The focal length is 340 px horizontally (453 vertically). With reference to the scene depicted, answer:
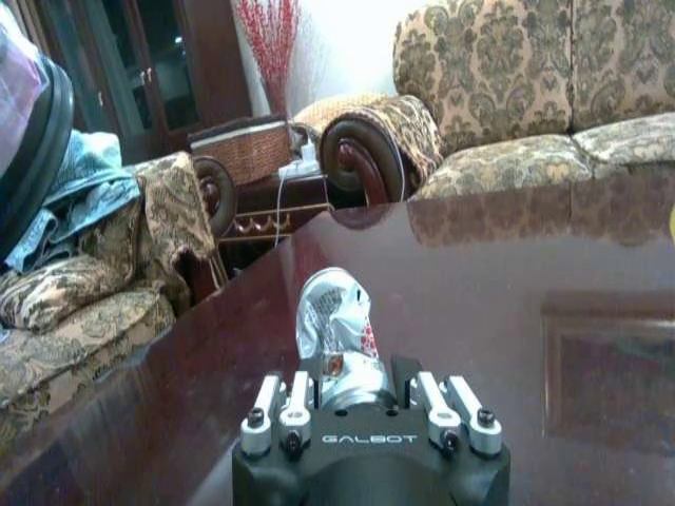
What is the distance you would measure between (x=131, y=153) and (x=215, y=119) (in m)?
0.81

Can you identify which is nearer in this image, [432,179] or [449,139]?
[432,179]

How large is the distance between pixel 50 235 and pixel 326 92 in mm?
1656

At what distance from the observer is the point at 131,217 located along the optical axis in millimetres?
901

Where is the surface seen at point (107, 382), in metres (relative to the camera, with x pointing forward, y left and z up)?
(0.351, 0.239, -0.094)

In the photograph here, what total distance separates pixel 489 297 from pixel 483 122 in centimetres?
133.6

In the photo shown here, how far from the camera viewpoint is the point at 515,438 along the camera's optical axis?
0.634ft

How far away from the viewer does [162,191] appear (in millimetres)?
911

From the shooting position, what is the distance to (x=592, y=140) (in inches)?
43.32

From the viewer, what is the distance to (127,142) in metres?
2.53

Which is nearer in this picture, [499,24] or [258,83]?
[499,24]

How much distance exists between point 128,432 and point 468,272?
0.35 m

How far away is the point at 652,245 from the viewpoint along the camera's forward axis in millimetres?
357

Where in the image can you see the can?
(335, 326)

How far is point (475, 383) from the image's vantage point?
237 millimetres

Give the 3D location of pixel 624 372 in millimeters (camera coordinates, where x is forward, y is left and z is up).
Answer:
(219, -184, -54)

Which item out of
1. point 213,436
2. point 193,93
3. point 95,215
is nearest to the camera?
point 213,436

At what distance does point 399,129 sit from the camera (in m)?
1.23
